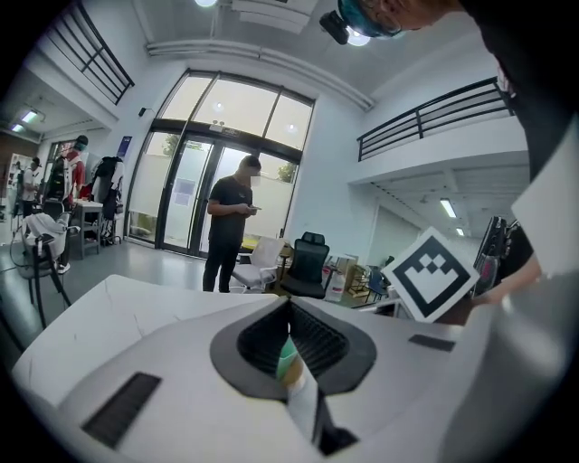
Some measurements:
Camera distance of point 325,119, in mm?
2666 mm
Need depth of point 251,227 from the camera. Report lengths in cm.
274.5 cm
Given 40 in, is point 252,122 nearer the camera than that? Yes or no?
No
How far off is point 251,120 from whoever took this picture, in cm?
245.1 cm
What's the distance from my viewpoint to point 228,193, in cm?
119.2 cm
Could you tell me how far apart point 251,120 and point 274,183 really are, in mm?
1522 mm
